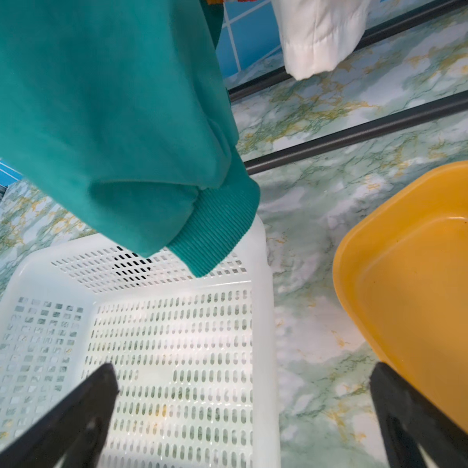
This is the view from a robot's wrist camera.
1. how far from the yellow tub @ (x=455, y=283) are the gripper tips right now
22.9 centimeters
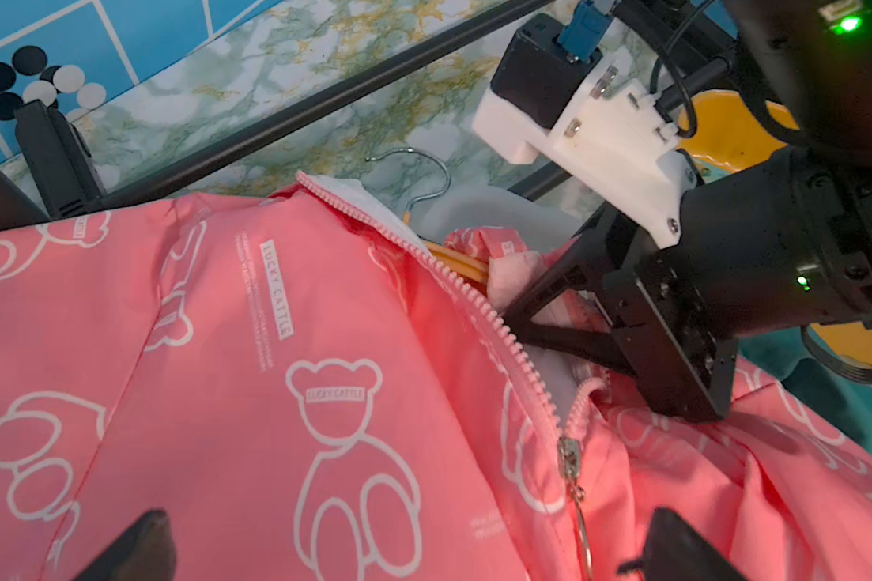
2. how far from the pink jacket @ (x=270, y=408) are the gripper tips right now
10.6 centimeters
